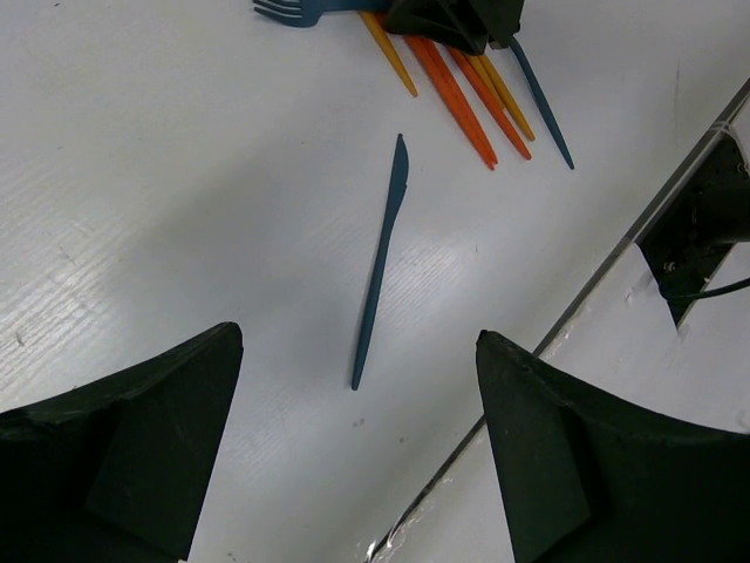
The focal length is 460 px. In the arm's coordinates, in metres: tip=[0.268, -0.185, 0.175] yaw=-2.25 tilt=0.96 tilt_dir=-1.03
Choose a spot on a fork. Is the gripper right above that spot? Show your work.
Fork: at (295, 17)
Going straight down, the gripper lands at: (254, 310)
Offset right in the image ≈ 0.024 m
Offset up in the image ≈ 0.192 m
Image right, in the arm's axes = (cos(yaw), sin(yaw)) = (cos(-2.25), sin(-2.25)) = (-0.628, -0.778)
Image up, in the arm's axes = (-sin(yaw), cos(yaw)) = (0.778, -0.628)
Move = offset right · image right + offset up · image up = 0.024 · (-0.628, -0.778) + 0.192 · (0.778, -0.628) = (0.134, -0.139) m
New position = tip + move = (0.268, -0.185) + (0.134, -0.139) = (0.402, -0.324) m
Length of the move = √(0.134² + (-0.139)²) = 0.193 m
Lined up (within 0.02 m)? 0.193 ≥ 0.02, so no
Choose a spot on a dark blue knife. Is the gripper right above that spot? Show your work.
Dark blue knife: at (400, 173)
Going straight down, the gripper lands at: (254, 310)
Offset right in the image ≈ 0.105 m
Offset up in the image ≈ 0.099 m
Image right, in the arm's axes = (cos(yaw), sin(yaw)) = (cos(-2.25), sin(-2.25)) = (-0.628, -0.778)
Image up, in the arm's axes = (-sin(yaw), cos(yaw)) = (0.778, -0.628)
Move = offset right · image right + offset up · image up = 0.105 · (-0.628, -0.778) + 0.099 · (0.778, -0.628) = (0.011, -0.144) m
New position = tip + move = (0.268, -0.185) + (0.011, -0.144) = (0.279, -0.329) m
Length of the move = √(0.011² + (-0.144)²) = 0.144 m
Lined up (within 0.02 m)? 0.144 ≥ 0.02, so no
